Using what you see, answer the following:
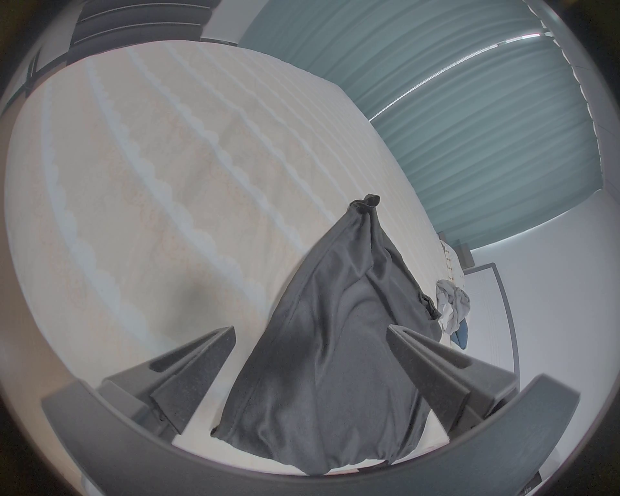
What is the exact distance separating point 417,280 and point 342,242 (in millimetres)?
360

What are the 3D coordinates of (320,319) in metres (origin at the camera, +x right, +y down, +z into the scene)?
(0.011, 0.069, 0.153)

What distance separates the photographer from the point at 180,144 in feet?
0.395

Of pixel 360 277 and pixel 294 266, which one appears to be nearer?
pixel 294 266

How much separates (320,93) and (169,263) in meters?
0.703

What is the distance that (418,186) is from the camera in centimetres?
132.9

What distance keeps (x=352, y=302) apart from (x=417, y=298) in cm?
29.1

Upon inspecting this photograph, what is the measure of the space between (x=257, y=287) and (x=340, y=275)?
0.299 ft

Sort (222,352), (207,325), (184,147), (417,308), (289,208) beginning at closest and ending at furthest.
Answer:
(222,352) < (207,325) < (184,147) < (289,208) < (417,308)

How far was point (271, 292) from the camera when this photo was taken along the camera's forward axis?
14.5 centimetres

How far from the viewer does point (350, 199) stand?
29.7cm

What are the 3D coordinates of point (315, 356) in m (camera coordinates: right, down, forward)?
(0.007, 0.102, 0.140)

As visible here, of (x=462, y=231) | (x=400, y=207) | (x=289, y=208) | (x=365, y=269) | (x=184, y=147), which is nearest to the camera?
(x=184, y=147)

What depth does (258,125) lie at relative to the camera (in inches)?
7.89

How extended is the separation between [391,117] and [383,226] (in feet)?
4.372

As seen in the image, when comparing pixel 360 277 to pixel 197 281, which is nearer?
pixel 197 281

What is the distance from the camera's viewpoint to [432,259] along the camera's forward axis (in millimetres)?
716

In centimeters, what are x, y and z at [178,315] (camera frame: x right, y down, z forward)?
(-8.9, 4.6, 9.2)

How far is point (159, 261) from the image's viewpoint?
0.305 feet

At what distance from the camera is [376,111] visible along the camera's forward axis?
107.9cm

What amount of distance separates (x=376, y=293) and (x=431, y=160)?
60.36 inches

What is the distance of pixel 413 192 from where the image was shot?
102.3 cm

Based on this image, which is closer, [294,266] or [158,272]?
[158,272]
